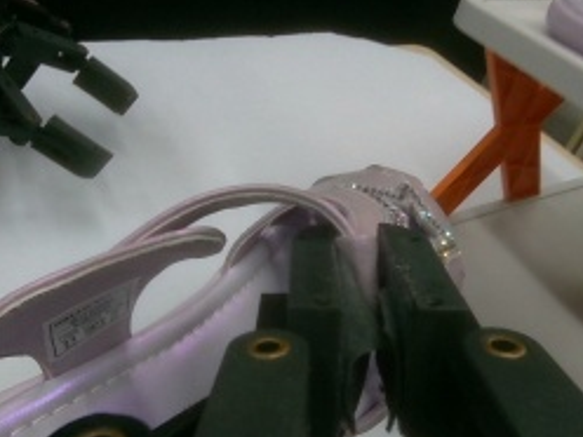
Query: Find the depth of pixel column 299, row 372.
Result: around 66 mm
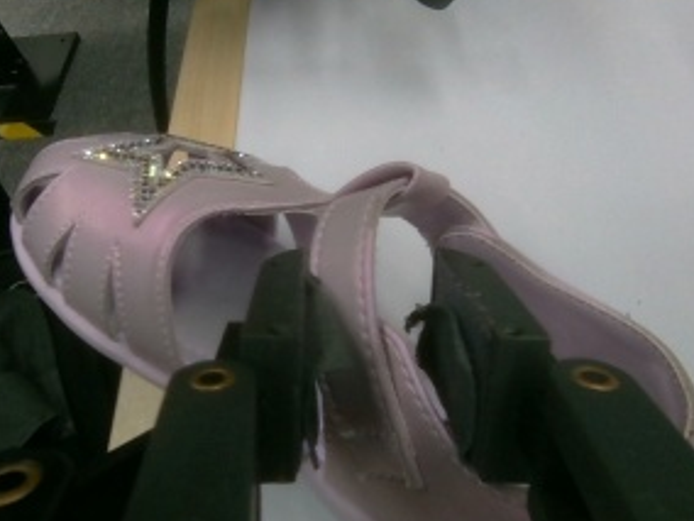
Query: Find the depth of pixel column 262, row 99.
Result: around 229 mm
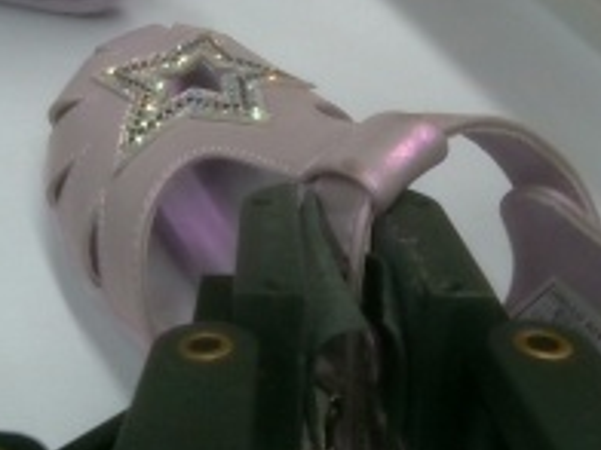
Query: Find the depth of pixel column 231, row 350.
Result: around 69 mm
